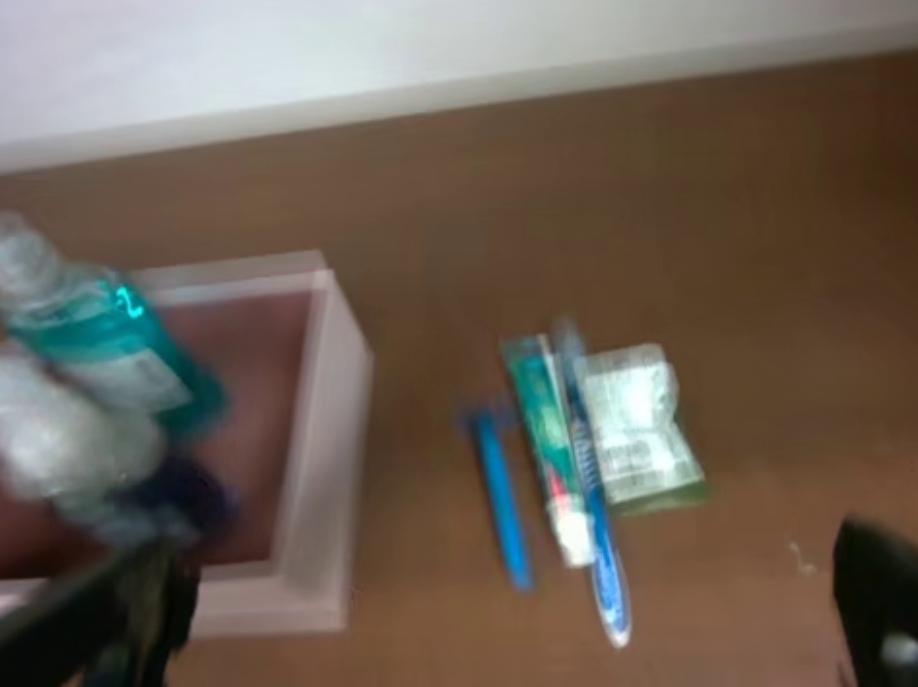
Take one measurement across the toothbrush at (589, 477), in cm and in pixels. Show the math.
Real span ≈ 21.5 cm
Edge pixels: (561, 321), (620, 646)
Span in the image = √((620 − 561)² + (646 − 321)²) = 330 px
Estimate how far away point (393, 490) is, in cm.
39.5
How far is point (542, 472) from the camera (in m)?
0.37
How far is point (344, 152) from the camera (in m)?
0.63
